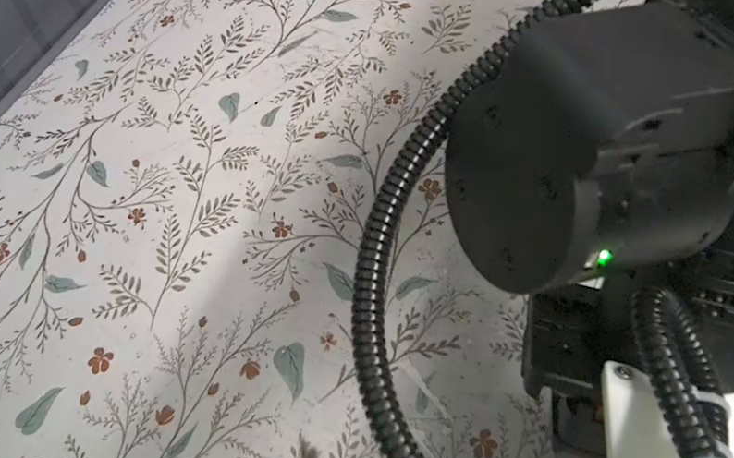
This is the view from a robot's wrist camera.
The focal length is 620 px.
1. Report the depth value at point (x=640, y=195).
Roughly 6.4 in.
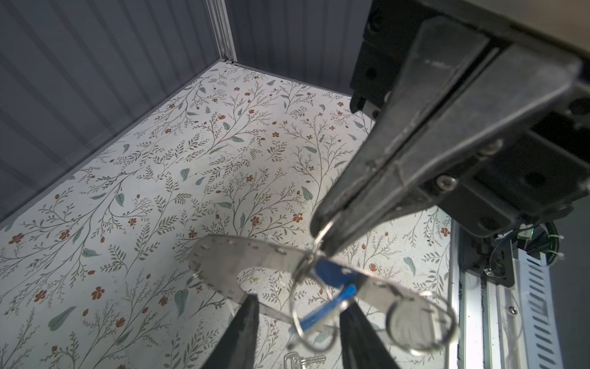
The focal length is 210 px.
2. Report the depth value at point (x=545, y=168).
Roughly 3.2 in.
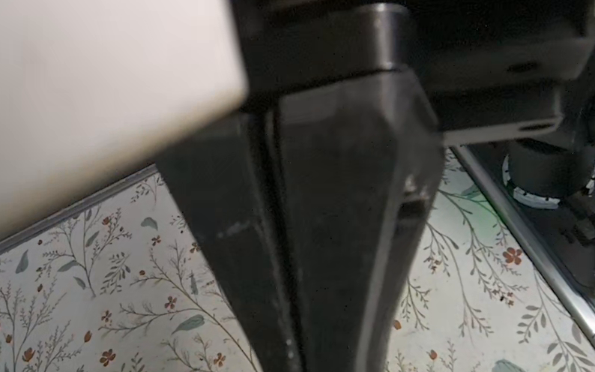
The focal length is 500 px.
3. Report the depth value at point (x=332, y=360).
Roughly 3.6 in.
